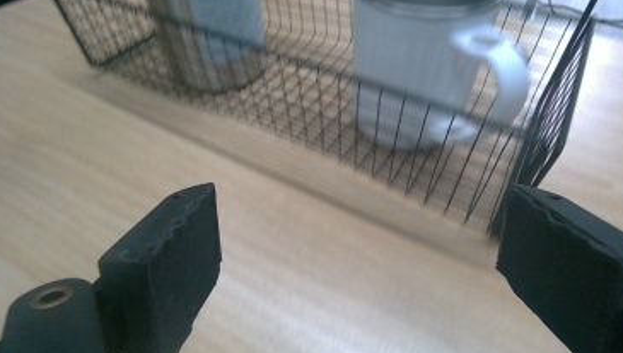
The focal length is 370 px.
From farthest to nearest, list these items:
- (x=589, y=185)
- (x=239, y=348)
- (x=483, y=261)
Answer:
(x=589, y=185) > (x=483, y=261) > (x=239, y=348)

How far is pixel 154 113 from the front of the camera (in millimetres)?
309

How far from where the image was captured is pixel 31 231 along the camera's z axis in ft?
0.775

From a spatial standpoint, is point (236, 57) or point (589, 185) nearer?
point (589, 185)

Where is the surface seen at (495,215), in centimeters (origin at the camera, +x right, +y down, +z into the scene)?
(11.2, 2.4, 22.0)

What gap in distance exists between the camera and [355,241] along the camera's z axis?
21.7 cm

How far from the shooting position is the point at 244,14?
0.945 ft

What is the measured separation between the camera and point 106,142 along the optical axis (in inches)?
11.33

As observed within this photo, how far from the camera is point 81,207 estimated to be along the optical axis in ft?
0.810

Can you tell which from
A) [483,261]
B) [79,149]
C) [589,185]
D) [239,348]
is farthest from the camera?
[79,149]

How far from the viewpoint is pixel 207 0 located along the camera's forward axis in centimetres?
26.5

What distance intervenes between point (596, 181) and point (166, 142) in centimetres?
30.4

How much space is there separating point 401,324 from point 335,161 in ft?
0.392

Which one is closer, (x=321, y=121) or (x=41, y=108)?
(x=321, y=121)

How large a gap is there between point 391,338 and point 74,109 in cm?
30.6

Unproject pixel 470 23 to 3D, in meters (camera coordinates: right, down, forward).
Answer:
(0.081, -0.079, 0.187)

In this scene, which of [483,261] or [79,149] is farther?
[79,149]

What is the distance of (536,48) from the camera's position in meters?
0.352

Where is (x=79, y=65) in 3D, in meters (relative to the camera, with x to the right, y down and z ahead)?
(-0.223, -0.107, 0.365)

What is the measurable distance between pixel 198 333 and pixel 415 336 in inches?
4.25

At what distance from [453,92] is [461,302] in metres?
0.120

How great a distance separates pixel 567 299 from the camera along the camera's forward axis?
69 mm

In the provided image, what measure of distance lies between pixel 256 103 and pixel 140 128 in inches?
3.66
